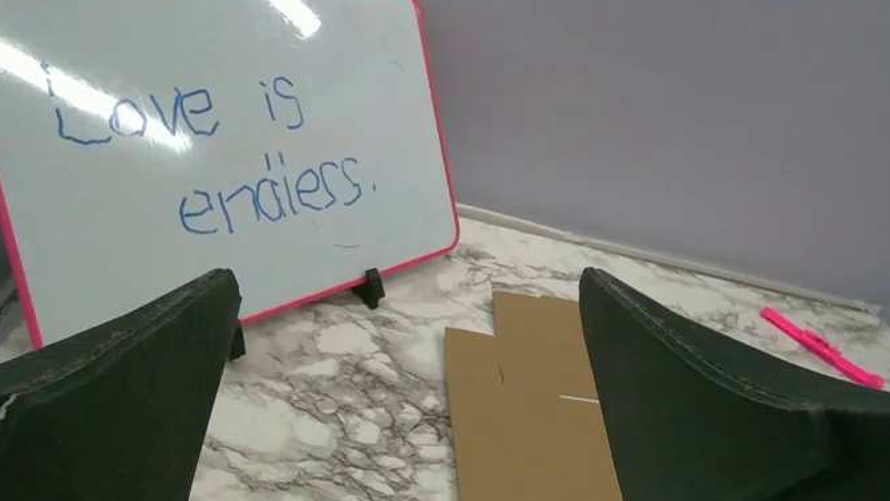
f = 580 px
Does the part of the whiteboard at (x=203, y=108) fall inside the right half of the frame? Answer: no
Assuming grippers parked at each side edge of the image and the closer one picks things up, will the right gripper pick up the whiteboard at (x=203, y=108)? Answer: no
